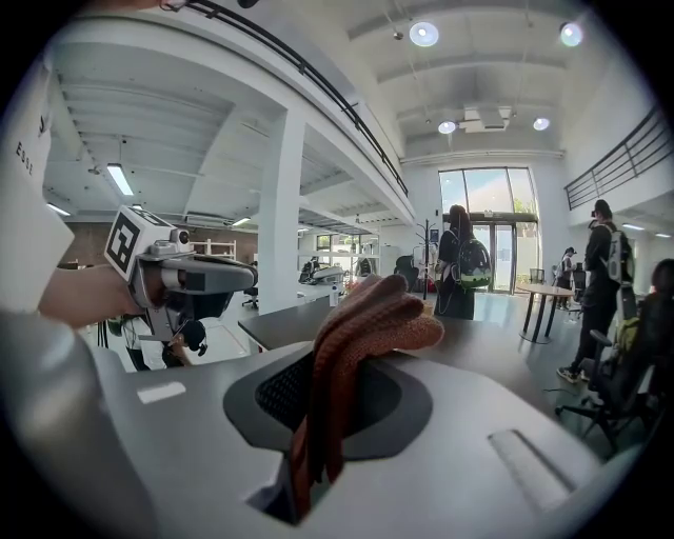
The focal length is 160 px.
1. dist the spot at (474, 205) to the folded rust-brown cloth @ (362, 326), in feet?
22.2
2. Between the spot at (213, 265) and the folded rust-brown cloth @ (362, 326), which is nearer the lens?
folded rust-brown cloth @ (362, 326)
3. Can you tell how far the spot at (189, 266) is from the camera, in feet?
0.4
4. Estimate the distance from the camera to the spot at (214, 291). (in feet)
0.4
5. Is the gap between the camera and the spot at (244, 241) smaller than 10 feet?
no
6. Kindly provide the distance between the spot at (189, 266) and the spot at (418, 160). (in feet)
22.6
